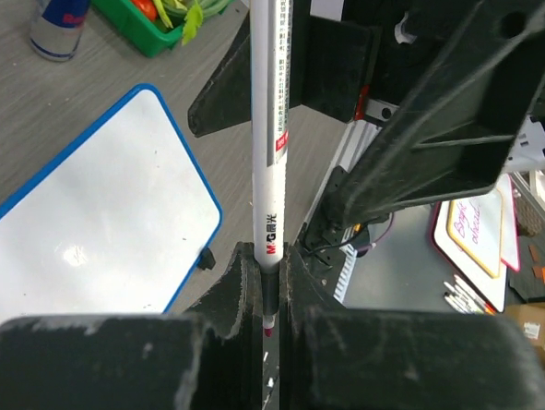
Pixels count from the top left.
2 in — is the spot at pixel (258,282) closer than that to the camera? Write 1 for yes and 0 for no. 0
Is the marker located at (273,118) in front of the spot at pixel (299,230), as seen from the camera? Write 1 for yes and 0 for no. 1
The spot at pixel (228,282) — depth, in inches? 3.8
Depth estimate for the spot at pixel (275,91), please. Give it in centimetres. 9.4
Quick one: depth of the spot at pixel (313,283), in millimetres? 97
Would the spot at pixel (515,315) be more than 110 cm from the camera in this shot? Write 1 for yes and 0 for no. 1
